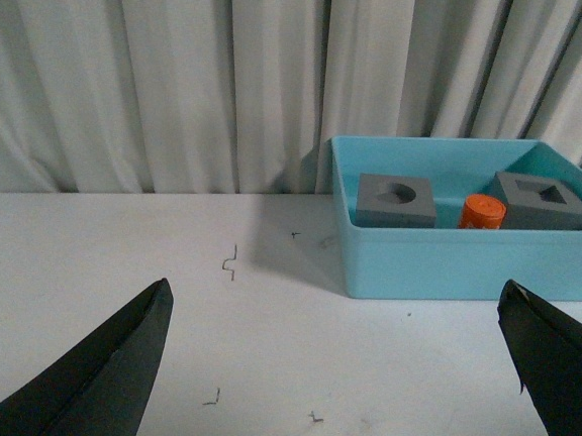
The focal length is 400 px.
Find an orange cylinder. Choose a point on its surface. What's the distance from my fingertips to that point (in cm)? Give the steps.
Where the fingertips would meet: at (326, 284), depth: about 10.2 cm
Orange cylinder: at (484, 212), depth: about 44.6 cm
Ahead = object depth - fingertip depth = 44.6 - 10.2 = 34.4 cm
Right of the fingertips: about 20.6 cm
Down from the fingertips: about -0.7 cm
Distance = sqrt(ahead^2 + right^2 + down^2) = sqrt(34.4^2 + 20.6^2 + (-0.7)^2) = 40.1 cm
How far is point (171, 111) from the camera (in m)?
0.563
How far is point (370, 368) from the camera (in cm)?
37.9
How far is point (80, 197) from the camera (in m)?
0.631
